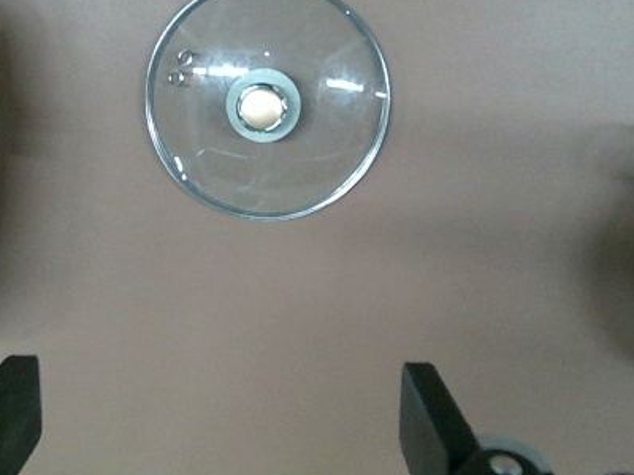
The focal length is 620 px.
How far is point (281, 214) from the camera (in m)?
0.631
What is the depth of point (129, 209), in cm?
63.9
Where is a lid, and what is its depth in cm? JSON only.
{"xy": [267, 81], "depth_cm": 56.4}
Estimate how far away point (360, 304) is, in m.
0.646
